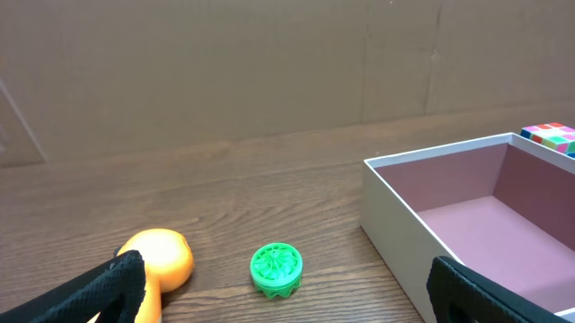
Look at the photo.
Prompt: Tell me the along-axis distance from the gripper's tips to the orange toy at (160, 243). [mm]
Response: 139 millimetres along the approach axis.

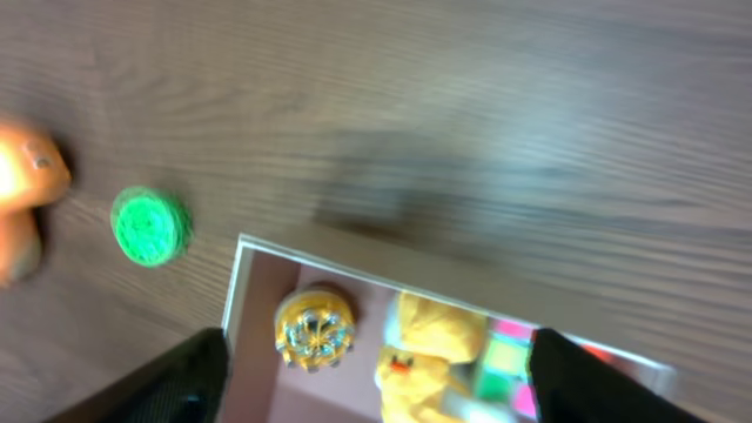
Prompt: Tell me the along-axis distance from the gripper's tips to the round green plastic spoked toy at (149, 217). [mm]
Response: 177 millimetres along the approach axis.

